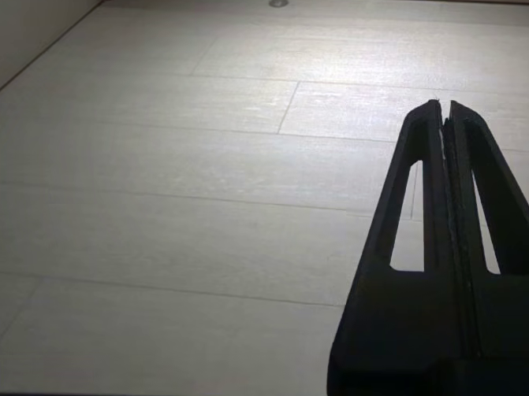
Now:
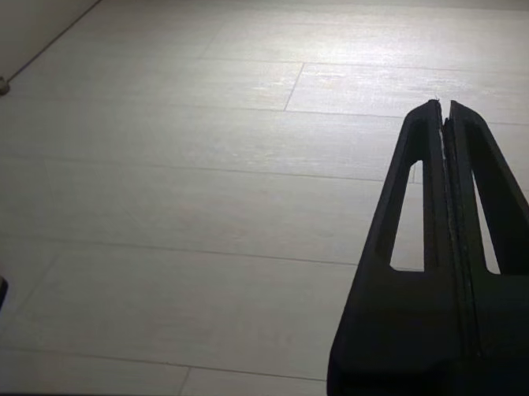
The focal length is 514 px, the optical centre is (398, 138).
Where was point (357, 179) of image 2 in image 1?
[353, 211]
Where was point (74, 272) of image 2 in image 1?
[49, 313]
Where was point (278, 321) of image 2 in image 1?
[266, 371]
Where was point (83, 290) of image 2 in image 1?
[57, 334]
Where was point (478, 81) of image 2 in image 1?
[480, 102]
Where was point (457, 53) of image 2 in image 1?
[459, 72]
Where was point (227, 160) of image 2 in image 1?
[216, 188]
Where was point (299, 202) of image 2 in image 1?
[290, 236]
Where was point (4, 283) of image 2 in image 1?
out of view
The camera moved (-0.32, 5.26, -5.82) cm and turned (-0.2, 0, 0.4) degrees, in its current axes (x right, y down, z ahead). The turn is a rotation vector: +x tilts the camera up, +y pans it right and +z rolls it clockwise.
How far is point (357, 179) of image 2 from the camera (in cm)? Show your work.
In image 1: (353, 211)
Lens distortion: small
Corrected for the turn = (353, 211) rotated by (0.2, 0, -0.4) degrees = (354, 209)
Disparity in y = 209 - 179 = 30 px
Pixels from centre = 209 - 138 = 71 px
Depth = (focal length * move down - pixels from centre * move ahead) / disparity = (514 * 5.26 - 71 * (-5.82)) / 30 = (2703.64 - (-413.22)) / 30 = 3116.86 / 30 = 103.9 cm
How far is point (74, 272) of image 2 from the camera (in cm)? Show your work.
In image 1: (49, 313)
Lens distortion: too large to triangulate
Depth by eye: about 88.4 cm
